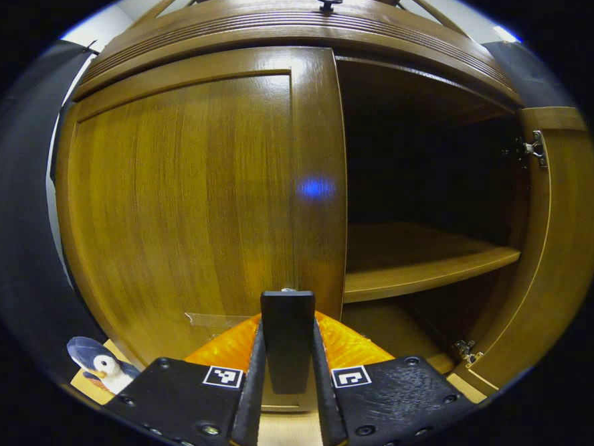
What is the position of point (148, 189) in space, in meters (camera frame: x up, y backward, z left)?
(0.025, -0.117, 0.100)

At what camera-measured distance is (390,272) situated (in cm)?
17.2

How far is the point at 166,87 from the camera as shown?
0.325 ft

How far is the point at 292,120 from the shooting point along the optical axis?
0.117 metres

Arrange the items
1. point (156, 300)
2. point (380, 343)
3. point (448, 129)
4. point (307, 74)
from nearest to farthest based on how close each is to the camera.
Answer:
point (307, 74) → point (156, 300) → point (448, 129) → point (380, 343)

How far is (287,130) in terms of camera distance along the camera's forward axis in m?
0.118

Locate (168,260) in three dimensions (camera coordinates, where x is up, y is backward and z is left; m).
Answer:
(-0.031, -0.131, 0.091)

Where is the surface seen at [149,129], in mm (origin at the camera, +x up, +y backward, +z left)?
(71, -106, 100)

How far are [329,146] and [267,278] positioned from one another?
106 mm

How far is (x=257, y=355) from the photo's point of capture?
3.41 inches

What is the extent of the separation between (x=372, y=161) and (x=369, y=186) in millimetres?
64

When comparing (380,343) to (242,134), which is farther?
(380,343)

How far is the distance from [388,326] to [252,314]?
16.64 inches

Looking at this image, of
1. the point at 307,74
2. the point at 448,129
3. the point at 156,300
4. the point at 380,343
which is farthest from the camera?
the point at 380,343

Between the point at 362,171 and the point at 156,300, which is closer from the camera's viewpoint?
the point at 156,300

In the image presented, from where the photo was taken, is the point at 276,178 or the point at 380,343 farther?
the point at 380,343

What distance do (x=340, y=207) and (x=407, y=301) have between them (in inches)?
20.44

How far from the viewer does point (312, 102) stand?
0.114m

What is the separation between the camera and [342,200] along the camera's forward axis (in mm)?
130

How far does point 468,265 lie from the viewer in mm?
158

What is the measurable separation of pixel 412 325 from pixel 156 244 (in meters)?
0.532

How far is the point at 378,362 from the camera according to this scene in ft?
0.216

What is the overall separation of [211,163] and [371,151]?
38.6 cm
